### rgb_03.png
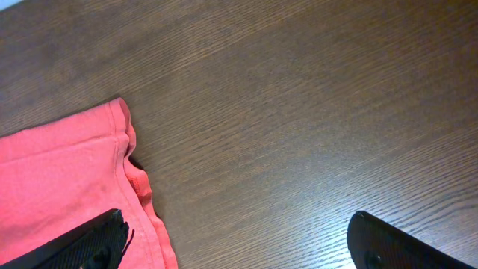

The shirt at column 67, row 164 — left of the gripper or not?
yes
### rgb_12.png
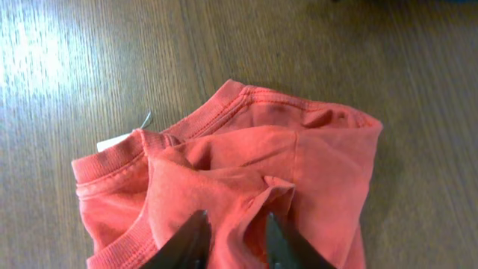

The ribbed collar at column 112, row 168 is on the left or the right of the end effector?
left
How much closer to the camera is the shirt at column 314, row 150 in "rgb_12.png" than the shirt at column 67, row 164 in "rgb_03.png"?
13.7 centimetres
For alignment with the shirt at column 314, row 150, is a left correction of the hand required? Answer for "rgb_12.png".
no
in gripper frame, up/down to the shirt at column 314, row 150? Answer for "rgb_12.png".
up 1.0 centimetres
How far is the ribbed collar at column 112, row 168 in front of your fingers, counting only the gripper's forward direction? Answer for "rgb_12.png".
roughly 4.9 centimetres
